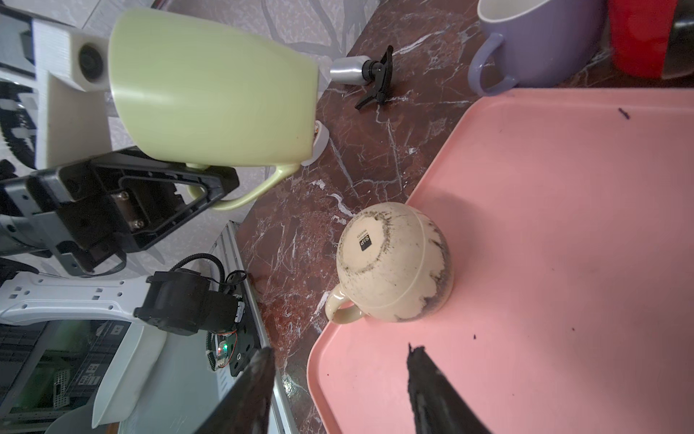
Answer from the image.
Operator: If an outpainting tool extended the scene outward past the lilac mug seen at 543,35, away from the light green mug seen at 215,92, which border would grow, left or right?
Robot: Right.
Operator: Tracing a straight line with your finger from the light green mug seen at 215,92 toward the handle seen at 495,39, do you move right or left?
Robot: Right.
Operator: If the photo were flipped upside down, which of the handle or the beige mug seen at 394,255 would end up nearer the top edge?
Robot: The beige mug.
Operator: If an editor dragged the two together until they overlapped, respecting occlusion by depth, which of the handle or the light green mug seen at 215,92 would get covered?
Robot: The handle.
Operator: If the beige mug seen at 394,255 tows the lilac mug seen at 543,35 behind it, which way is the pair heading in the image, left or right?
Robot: Left.
